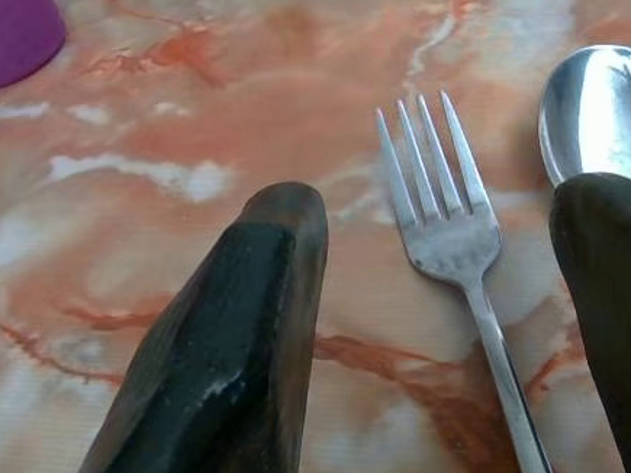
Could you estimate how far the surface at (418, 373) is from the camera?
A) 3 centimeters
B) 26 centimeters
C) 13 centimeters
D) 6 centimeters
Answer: C) 13 centimeters
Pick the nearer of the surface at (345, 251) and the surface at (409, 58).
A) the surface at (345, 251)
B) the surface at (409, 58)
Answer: A) the surface at (345, 251)
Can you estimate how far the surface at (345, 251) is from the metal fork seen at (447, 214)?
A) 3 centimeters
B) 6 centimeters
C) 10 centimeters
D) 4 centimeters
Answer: A) 3 centimeters
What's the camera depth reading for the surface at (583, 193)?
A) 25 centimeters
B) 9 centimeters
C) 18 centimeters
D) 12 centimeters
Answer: B) 9 centimeters
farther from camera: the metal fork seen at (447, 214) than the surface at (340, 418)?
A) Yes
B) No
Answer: A) Yes
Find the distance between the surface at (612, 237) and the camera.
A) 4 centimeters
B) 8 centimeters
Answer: B) 8 centimeters
